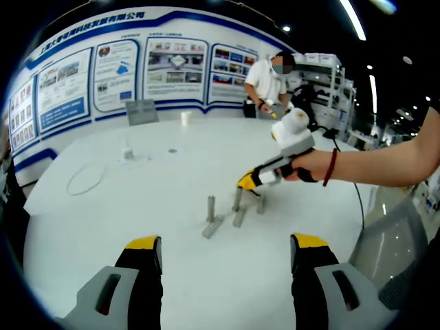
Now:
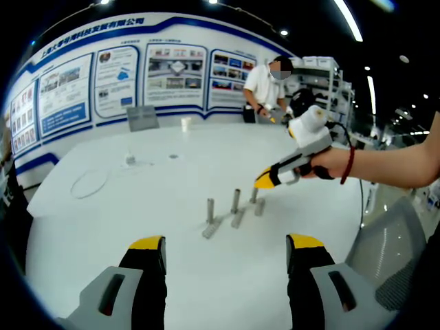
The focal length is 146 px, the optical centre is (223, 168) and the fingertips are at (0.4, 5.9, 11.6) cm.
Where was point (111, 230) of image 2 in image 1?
[107, 228]
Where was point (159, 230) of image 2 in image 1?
[157, 229]
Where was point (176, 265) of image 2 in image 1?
[174, 264]
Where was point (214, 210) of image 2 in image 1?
[215, 208]
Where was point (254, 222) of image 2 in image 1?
[256, 221]
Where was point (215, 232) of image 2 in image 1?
[216, 231]
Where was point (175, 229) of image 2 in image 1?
[173, 228]
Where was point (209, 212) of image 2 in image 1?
[210, 210]
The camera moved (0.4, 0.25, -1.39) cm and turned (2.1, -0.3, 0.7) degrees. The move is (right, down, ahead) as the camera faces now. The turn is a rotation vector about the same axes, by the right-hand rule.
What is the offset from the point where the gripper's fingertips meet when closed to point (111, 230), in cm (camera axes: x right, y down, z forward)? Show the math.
Match in image 1: (107, 228)
Lens distortion: too large to triangulate
Depth by eye ~ 21.0 cm
Right of the camera ~ -22.8 cm
Down from the camera ~ 12.6 cm
From the fingertips = (right, down, depth) - fingertips = (-22.8, 12.6, 21.0) - (0.4, 5.9, 11.6) = (-23.2, 6.7, 9.4) cm
Is that point where the fingertips would close? no
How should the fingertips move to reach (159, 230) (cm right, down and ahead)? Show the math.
Match in image 1: (157, 229)
Lens distortion: too large to triangulate
Depth by eye ~ 24.1 cm
Right of the camera ~ -12.1 cm
Down from the camera ~ 11.8 cm
From the fingertips = (right, down, depth) - fingertips = (-12.1, 11.8, 24.1) - (0.4, 5.9, 11.6) = (-12.5, 5.9, 12.5) cm
Is that point where the fingertips would close? no
